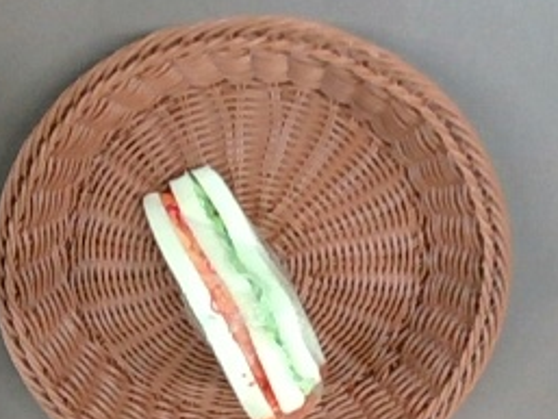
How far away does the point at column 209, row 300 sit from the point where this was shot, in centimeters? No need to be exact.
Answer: Approx. 44 cm.
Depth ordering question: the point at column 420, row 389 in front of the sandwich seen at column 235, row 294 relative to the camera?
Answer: No.
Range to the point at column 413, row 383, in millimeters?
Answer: Approx. 518 mm.
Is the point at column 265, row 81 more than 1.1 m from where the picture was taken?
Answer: No.
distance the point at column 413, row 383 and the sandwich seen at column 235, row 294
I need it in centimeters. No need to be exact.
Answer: Approx. 14 cm.
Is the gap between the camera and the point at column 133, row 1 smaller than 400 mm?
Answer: No.
